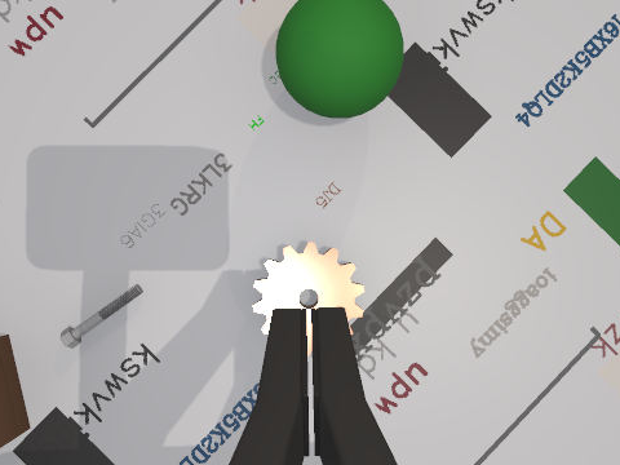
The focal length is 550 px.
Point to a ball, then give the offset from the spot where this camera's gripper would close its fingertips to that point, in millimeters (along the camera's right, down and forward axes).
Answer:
(340, 54), offset (9, -77, 42)

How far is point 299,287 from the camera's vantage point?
19.4 centimetres

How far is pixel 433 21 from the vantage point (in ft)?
0.68

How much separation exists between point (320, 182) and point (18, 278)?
116 millimetres

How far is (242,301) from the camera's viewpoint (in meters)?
0.20

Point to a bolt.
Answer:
(76,333)

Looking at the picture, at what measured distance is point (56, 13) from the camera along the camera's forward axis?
20.7 centimetres

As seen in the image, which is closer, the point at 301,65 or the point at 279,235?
the point at 301,65

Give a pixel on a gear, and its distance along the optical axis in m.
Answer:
(308,277), 0.194 m

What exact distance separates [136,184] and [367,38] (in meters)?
0.10

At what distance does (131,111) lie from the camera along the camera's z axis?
20.6 cm

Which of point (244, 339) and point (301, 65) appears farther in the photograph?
point (244, 339)

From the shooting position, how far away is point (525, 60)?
8.22 inches

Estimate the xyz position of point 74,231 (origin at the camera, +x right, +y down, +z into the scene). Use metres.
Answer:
(-0.087, 0.000, 0.204)

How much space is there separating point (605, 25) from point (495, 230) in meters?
0.09

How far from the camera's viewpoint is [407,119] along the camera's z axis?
207mm

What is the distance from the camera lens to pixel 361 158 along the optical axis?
0.678 ft

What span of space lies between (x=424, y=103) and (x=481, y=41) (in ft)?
0.10

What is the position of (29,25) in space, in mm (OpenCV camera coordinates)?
(-104, -77, 206)
